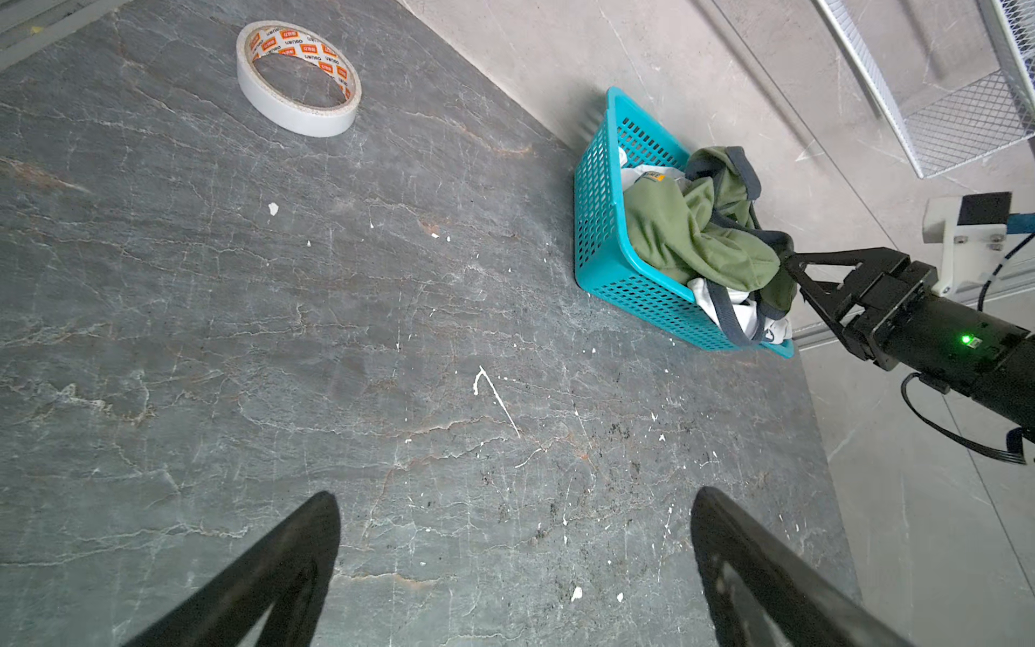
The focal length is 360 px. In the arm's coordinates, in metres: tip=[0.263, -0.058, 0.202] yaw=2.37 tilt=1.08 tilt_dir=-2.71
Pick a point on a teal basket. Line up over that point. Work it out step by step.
Teal basket: pixel (616, 277)
Spot straight below the gripper: (348, 523)
Error right in the image ≈ 0.218 m
Error up in the image ≈ 0.216 m
Image right, in the arm's axes = (cos(yaw), sin(yaw)) = (cos(2.37), sin(2.37)) = (-0.717, 0.697)
Image up, in the arm's axes = (-sin(yaw), cos(yaw)) = (-0.697, -0.717)
Move = error right × image right + error up × image up = 0.218 × (-0.717, 0.697) + 0.216 × (-0.697, -0.717) = (-0.307, -0.003) m
Target = tip + move = (0.263, -0.058) + (-0.307, -0.003) = (-0.044, -0.061) m
Distance to move = √((-0.307)² + (-0.003)²) = 0.307 m
Lined up before moving (within 0.02 m)? 0.307 ≥ 0.02, so no
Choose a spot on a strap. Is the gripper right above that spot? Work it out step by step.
Strap: pixel (731, 329)
Spot straight below the gripper: (348, 523)
Error right in the image ≈ 0.325 m
Error up in the image ≈ 0.165 m
Image right, in the arm's axes = (cos(yaw), sin(yaw)) = (cos(2.37), sin(2.37)) = (-0.717, 0.697)
Image up, in the arm's axes = (-sin(yaw), cos(yaw)) = (-0.697, -0.717)
Move = error right × image right + error up × image up = 0.325 × (-0.717, 0.697) + 0.165 × (-0.697, -0.717) = (-0.348, 0.108) m
Target = tip + move = (0.263, -0.058) + (-0.348, 0.108) = (-0.085, 0.050) m
Distance to move = √((-0.348)² + 0.108²) = 0.364 m
Lined up (within 0.02 m)? 0.364 ≥ 0.02, so no
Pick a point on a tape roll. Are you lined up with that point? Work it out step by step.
Tape roll: pixel (267, 36)
Spot straight below the gripper: (348, 523)
Error right in the image ≈ -0.138 m
Error up in the image ≈ 0.337 m
Image right, in the arm's axes = (cos(yaw), sin(yaw)) = (cos(2.37), sin(2.37)) = (-0.717, 0.697)
Image up, in the arm's axes = (-sin(yaw), cos(yaw)) = (-0.697, -0.717)
Move = error right × image right + error up × image up = -0.138 × (-0.717, 0.697) + 0.337 × (-0.697, -0.717) = (-0.136, -0.338) m
Target = tip + move = (0.263, -0.058) + (-0.136, -0.338) = (0.127, -0.396) m
Distance to move = √((-0.136)² + (-0.338)²) = 0.364 m
Lined up (within 0.02 m)? 0.364 ≥ 0.02, so no
